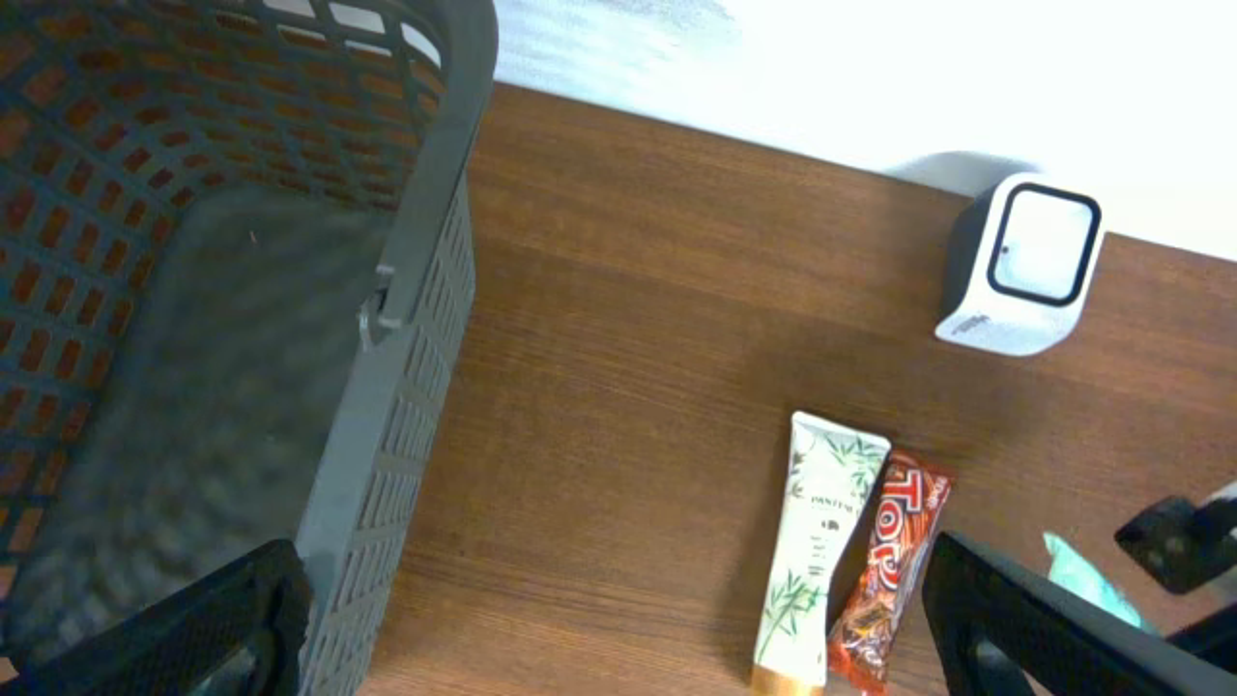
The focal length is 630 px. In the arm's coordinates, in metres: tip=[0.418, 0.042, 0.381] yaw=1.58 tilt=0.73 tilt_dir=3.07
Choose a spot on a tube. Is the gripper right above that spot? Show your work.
Tube: pixel (839, 453)
Spot straight below the gripper: (582, 534)
Offset right in the image ≈ 0.198 m
Offset up in the image ≈ 0.061 m
Image right, in the arm's axes = (cos(yaw), sin(yaw)) = (cos(1.58), sin(1.58)) = (-0.009, 1.000)
Image up, in the arm's axes = (-sin(yaw), cos(yaw)) = (-1.000, -0.009)
Move = offset right · image right + offset up · image up = 0.198 · (-0.009, 1.000) + 0.061 · (-1.000, -0.009) = (-0.063, 0.197) m
Goal = tip + move = (0.418, 0.042) + (-0.063, 0.197) = (0.355, 0.239) m
Distance to move = √((-0.063)² + 0.197²) = 0.207 m
Lined up (within 0.02 m)? 0.207 ≥ 0.02, so no
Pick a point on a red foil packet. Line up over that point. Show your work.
Red foil packet: pixel (917, 486)
Spot straight below the gripper: (582, 534)
Offset right in the image ≈ 0.251 m
Offset up in the image ≈ 0.036 m
Image right, in the arm's axes = (cos(yaw), sin(yaw)) = (cos(1.58), sin(1.58)) = (-0.009, 1.000)
Image up, in the arm's axes = (-sin(yaw), cos(yaw)) = (-1.000, -0.009)
Move = offset right · image right + offset up · image up = 0.251 · (-0.009, 1.000) + 0.036 · (-1.000, -0.009) = (-0.038, 0.251) m
Goal = tip + move = (0.418, 0.042) + (-0.038, 0.251) = (0.380, 0.293) m
Distance to move = √((-0.038)² + 0.251²) = 0.254 m
Lined up already (within 0.02 m)? 0.254 ≥ 0.02, so no
